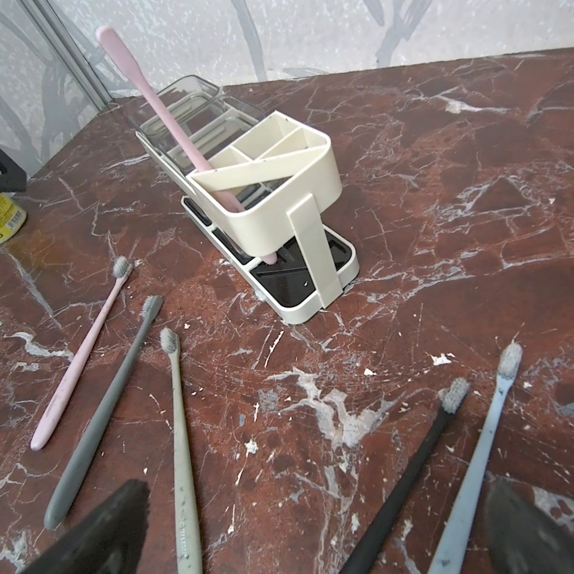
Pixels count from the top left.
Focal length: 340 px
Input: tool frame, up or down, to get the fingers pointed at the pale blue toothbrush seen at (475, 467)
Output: Shift down.
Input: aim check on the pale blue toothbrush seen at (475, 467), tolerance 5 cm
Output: No.
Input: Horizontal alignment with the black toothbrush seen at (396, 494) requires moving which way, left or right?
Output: right
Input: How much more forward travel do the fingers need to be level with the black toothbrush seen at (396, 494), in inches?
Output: Close to 2.7 in.
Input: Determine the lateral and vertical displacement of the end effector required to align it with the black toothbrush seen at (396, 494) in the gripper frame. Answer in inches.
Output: It's 1.9 in right and 3.7 in down in the gripper's frame.
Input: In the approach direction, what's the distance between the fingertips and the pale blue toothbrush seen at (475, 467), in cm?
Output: Looks like 7.1 cm.
